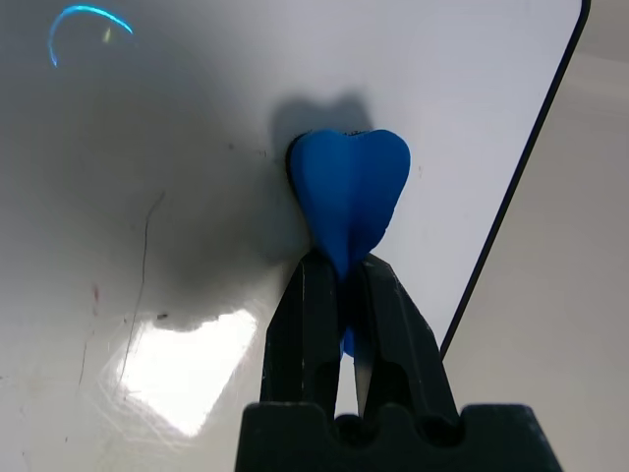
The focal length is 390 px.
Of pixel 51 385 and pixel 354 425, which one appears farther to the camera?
pixel 51 385

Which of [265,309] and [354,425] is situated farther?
[265,309]

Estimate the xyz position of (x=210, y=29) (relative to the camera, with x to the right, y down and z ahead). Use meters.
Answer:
(-0.024, -0.050, 0.094)

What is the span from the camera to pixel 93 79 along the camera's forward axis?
8.7 cm

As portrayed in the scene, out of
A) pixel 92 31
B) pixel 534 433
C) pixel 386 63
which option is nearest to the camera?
pixel 534 433

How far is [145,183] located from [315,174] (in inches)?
1.75

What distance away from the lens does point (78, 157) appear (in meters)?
0.09

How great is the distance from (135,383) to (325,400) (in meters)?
0.06

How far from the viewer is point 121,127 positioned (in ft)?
0.30

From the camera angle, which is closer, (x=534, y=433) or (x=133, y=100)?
(x=534, y=433)

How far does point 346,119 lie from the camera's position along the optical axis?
0.382 feet

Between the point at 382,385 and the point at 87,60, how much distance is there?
9.6 cm

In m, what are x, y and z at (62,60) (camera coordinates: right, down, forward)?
(-0.054, -0.038, 0.084)

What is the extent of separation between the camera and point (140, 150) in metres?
0.10

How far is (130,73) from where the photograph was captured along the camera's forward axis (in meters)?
0.09

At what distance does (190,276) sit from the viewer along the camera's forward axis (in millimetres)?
110

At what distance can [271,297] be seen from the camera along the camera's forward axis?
0.12 metres

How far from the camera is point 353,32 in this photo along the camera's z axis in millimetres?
110

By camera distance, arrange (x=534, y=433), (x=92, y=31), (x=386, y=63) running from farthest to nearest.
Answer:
1. (x=386, y=63)
2. (x=92, y=31)
3. (x=534, y=433)

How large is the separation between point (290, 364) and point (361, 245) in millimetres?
44

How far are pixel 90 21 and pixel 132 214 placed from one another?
44mm

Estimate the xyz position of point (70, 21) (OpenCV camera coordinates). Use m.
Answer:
(-0.051, -0.046, 0.082)
